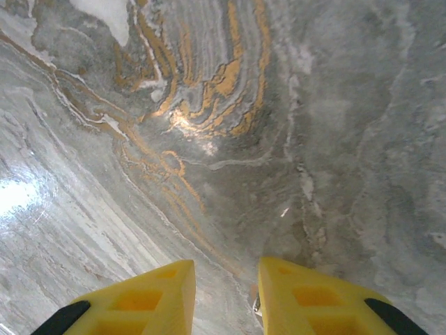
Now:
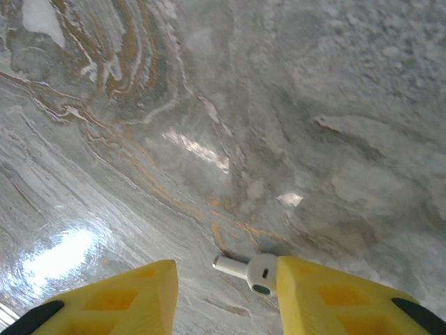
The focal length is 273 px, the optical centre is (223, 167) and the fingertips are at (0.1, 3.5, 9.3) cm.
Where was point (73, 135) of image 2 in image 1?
[101, 147]
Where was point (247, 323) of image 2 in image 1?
out of view
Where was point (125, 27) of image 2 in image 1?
[229, 57]
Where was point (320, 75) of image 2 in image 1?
out of view
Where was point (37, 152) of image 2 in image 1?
[41, 147]
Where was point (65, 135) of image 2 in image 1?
[89, 143]
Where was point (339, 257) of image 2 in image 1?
out of view
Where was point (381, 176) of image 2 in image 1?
out of view
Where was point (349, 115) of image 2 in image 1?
out of view
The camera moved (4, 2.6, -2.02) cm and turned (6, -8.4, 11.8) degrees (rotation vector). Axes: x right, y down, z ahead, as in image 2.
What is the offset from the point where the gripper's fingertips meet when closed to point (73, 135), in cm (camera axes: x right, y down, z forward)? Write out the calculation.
In image 1: (101, 147)
Lens distortion: small
Corrected for the turn = (101, 147) rotated by (-6, 8.4, -11.8) degrees = (147, 196)
Shift in x = 147 − 73 = 74 px
Pixels from centre = 147 − 223 = -76 px
Depth = (focal length × move right − pixels from centre × move ahead) / shift = (273 × 4 − (-76) × (-2.02)) / 74 = (1092 − 153.52) / 74 = 938.48 / 74 = 12.7 cm
Right of the camera = (x − centre x) × depth / focal length = (73 − 223) × 12.7 / 273 = -7.0 cm
Down from the camera = (y − centre y) × depth / focal length = (135 − 167) × 12.7 / 273 = -1.5 cm
Offset = (right, down, depth) − fingertips = (-7.0, -1.5, 12.7) − (0.1, 3.5, 9.3) = (-7.1, -5.0, 3.4) cm
Between the fingers? no
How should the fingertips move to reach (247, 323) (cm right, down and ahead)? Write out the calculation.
In image 1: out of view, so can't triangulate
Estimated depth ≈ 13.4 cm
Right of the camera = (x − centre x) × depth / focal length = (247 − 223) × 13.4 / 273 = 1.2 cm
Down from the camera = (y − centre y) × depth / focal length = (323 − 167) × 13.4 / 273 = 7.7 cm
Offset = (right, down, depth) − fingertips = (1.2, 7.7, 13.4) − (0.1, 3.5, 9.3) = (1.1, 4.2, 4.1) cm
Between the fingers? no
